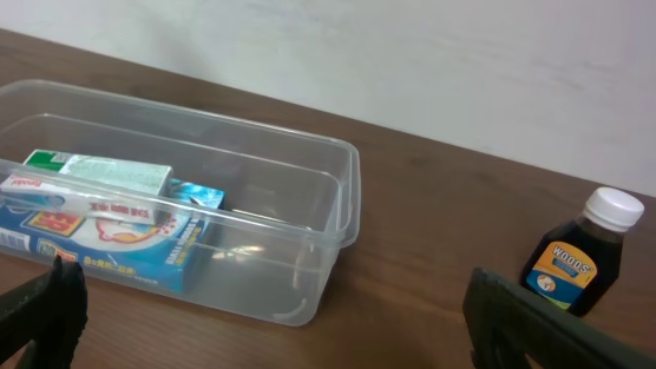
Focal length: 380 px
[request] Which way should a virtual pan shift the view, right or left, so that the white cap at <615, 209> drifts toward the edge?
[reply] left
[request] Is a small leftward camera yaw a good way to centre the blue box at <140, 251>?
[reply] yes
